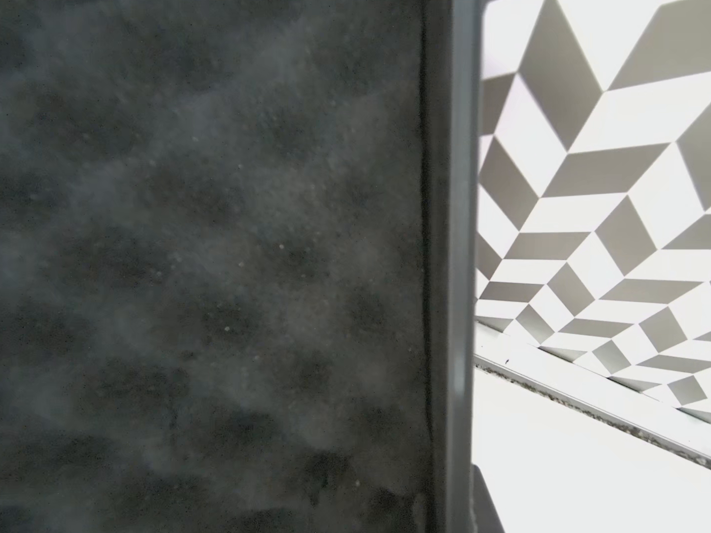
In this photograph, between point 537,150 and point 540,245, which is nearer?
point 537,150

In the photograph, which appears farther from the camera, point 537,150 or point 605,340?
point 605,340

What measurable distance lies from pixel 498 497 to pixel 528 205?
6.16 inches

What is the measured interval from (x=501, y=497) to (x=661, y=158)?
0.182 meters

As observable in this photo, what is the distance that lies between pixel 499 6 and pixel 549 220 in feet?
0.322

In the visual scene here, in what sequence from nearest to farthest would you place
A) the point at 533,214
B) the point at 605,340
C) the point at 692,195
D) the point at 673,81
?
1. the point at 673,81
2. the point at 692,195
3. the point at 533,214
4. the point at 605,340

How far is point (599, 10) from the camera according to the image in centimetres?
9.2

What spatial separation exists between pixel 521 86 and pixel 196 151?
11.6cm

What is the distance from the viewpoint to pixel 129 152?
0.230 ft

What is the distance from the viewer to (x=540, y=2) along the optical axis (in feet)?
0.323

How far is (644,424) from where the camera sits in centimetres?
20.9

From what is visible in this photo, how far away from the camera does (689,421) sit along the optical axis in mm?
210

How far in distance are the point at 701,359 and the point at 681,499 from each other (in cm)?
8.7

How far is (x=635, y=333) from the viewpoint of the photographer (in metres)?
0.186

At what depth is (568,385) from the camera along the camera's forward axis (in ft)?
0.743

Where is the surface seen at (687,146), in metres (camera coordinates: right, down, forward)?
(0.121, -0.042, 0.104)

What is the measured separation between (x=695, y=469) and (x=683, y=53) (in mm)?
255

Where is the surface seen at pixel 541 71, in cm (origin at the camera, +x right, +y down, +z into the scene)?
(6.8, -6.7, 11.3)

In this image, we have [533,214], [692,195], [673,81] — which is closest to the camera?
[673,81]

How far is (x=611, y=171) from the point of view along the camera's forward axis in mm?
127

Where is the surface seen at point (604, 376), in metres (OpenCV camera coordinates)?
(0.194, 0.081, 0.230)

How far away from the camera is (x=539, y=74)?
0.114 meters

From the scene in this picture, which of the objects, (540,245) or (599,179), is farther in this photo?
(540,245)
